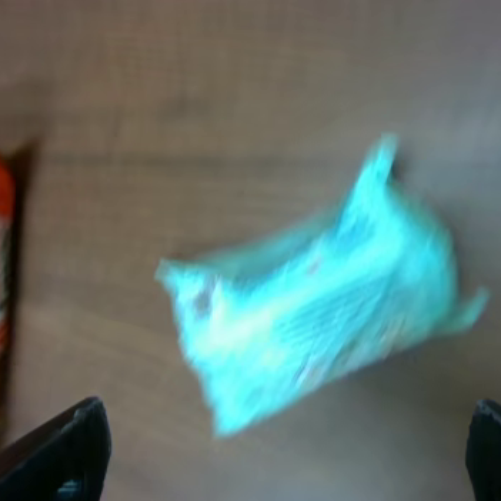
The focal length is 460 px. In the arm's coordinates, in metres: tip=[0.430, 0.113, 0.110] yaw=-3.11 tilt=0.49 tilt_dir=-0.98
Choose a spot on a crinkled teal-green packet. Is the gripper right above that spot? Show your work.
Crinkled teal-green packet: at (300, 304)
Spot straight below the gripper: (352, 336)
Error right in the picture: about -0.020 m
Error up in the picture: about 0.013 m
Picture right, in the arm's axes = (cos(yaw), sin(yaw)) = (cos(-3.11), sin(-3.11)) = (-1.000, -0.032)
Picture up, in the arm's axes = (-sin(yaw), cos(yaw)) = (0.032, -1.000)
Move = error right * picture right + error up * picture up = -0.020 * (-1.000, -0.032) + 0.013 * (0.032, -1.000) = (0.020, -0.012) m
Goal = tip + move = (0.430, 0.113) + (0.020, -0.012) = (0.450, 0.101) m
Distance to move = sqrt(0.020^2 + (-0.012)^2) = 0.023 m
Lined up (within 0.02 m)? 0.023 >= 0.02, so no
